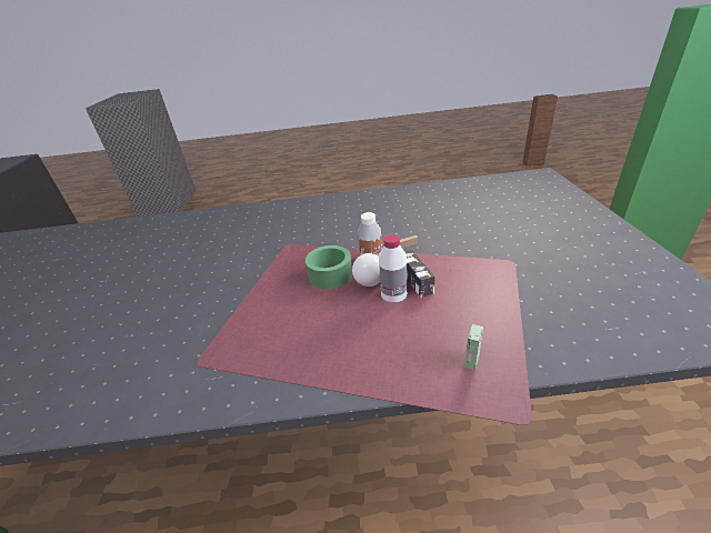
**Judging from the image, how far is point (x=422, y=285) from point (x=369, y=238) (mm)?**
approximately 161 millimeters

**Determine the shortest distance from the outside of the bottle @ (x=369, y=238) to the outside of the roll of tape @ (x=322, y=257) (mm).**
approximately 30 millimeters

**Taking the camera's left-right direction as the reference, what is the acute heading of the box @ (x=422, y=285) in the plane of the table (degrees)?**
approximately 72 deg

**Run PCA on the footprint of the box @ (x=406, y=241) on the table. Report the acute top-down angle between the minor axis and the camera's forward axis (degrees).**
approximately 21 deg

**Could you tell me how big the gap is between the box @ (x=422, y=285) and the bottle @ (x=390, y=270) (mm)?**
approximately 17 millimeters

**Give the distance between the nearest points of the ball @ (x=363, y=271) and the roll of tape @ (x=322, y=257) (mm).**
approximately 11 millimeters

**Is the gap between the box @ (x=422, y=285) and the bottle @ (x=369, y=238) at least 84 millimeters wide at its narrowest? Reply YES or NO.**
NO

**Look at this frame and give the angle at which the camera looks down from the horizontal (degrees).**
approximately 35 deg

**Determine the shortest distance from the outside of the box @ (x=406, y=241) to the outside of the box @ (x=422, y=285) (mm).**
approximately 79 millimeters

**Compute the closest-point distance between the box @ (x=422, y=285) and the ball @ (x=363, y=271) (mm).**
approximately 42 millimeters

